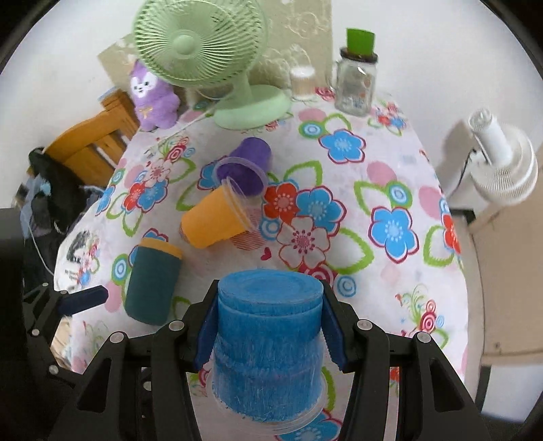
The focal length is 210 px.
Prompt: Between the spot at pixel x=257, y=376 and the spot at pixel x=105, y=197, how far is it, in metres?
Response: A straight line from the spot at pixel x=105, y=197 to the spot at pixel x=257, y=376 would be 0.519 metres long.

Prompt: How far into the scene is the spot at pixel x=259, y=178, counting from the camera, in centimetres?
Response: The spot at pixel x=259, y=178 is at a depth of 27.2 centimetres.

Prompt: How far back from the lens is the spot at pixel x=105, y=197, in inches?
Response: From where the picture was taken, the spot at pixel x=105, y=197 is about 15.2 inches away.

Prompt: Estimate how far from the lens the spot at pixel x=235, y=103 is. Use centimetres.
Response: The distance between the lens and the spot at pixel x=235, y=103 is 40.0 centimetres.

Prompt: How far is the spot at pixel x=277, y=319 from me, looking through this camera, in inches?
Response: The spot at pixel x=277, y=319 is at a depth of 3.3 inches.

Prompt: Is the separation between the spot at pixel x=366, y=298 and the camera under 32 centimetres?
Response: Yes.

